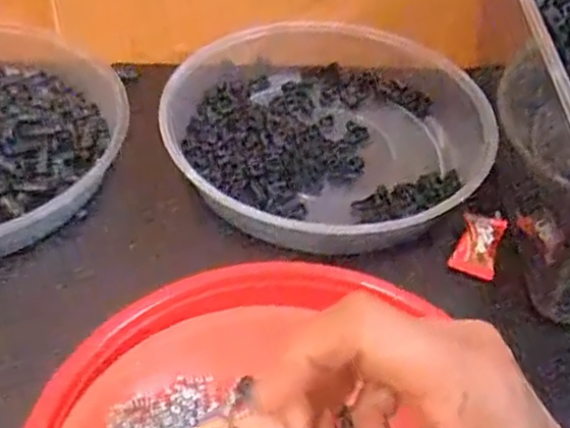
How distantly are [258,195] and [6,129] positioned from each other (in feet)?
0.57

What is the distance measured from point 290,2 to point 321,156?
0.536ft

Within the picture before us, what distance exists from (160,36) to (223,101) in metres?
0.12

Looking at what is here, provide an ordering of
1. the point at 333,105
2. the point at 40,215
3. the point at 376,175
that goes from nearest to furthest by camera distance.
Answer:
the point at 40,215 → the point at 376,175 → the point at 333,105

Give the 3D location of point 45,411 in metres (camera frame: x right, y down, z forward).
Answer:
(-0.113, 0.093, 0.349)

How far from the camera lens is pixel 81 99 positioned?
0.55 meters

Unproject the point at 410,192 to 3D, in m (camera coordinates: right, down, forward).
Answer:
(0.086, -0.015, 0.496)

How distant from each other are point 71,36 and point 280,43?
185 mm

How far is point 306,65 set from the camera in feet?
1.97

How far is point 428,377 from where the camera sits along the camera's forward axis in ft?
0.65

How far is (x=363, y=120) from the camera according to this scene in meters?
0.56

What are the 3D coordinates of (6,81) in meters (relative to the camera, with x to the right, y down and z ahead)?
(-0.211, -0.101, 0.560)

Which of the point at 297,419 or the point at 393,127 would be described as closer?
the point at 297,419

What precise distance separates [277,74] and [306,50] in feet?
0.10

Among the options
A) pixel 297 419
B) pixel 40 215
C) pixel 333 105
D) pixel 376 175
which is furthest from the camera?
pixel 333 105

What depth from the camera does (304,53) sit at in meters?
0.59

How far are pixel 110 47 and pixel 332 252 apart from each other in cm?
32.2

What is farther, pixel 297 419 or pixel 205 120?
pixel 205 120

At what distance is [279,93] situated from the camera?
577 mm

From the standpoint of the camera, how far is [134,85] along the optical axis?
61.4 centimetres

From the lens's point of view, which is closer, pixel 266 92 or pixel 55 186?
pixel 55 186

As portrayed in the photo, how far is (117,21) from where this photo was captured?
24.97 inches

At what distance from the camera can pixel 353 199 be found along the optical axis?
0.49 m
